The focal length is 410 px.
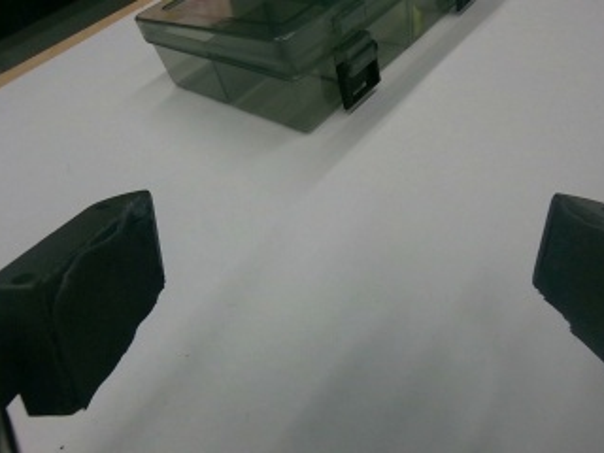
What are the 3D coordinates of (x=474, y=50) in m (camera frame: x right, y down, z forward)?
(0.100, -0.102, 0.232)

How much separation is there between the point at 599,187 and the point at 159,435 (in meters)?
0.177

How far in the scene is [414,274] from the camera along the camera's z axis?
5.67 inches

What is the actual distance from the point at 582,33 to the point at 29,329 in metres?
0.280

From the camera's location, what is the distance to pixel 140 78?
30.4 cm

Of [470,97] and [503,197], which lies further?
[470,97]

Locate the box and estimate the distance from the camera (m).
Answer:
[268,51], 0.182 m

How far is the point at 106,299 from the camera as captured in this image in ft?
0.253

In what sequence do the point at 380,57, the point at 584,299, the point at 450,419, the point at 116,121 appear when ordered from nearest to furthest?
the point at 584,299 → the point at 450,419 → the point at 380,57 → the point at 116,121

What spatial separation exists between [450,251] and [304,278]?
54mm

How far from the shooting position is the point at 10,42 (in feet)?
4.685

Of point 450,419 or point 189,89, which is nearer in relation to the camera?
point 450,419

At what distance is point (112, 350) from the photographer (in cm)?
7.8

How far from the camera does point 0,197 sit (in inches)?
9.41

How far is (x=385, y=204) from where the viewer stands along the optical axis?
16.9 centimetres

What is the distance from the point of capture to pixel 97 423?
135mm

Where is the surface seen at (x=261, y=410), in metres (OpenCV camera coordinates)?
(-0.012, 0.056, 0.125)

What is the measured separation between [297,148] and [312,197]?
0.124 feet
